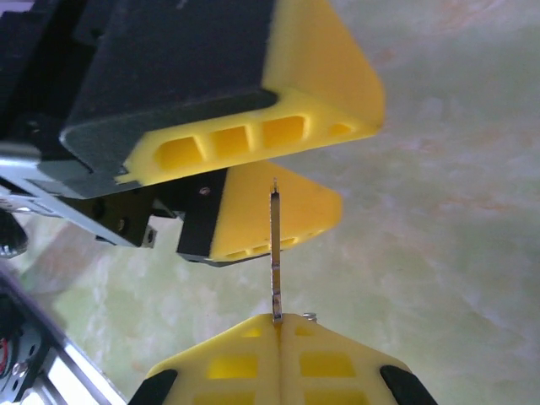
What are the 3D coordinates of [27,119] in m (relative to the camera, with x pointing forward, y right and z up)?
(0.062, -0.047, 0.016)

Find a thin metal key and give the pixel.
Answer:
(276, 253)

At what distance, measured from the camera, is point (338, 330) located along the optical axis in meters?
0.196

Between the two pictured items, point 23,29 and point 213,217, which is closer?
point 23,29

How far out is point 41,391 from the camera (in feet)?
1.021

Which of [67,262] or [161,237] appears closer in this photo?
[161,237]

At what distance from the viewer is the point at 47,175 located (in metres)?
0.063

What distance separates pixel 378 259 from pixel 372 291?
0.019m

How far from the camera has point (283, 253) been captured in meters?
0.228

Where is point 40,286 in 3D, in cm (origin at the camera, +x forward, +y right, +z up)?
(36.2, -25.8, -9.3)

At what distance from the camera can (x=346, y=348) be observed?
2.78 inches

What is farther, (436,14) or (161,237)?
(161,237)

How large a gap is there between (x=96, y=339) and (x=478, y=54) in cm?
37.1

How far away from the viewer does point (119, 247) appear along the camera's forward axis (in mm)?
315

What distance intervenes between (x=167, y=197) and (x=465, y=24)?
0.711 ft

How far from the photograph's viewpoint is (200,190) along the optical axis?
0.157m

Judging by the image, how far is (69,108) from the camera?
7.0cm

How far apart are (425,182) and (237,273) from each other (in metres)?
0.141
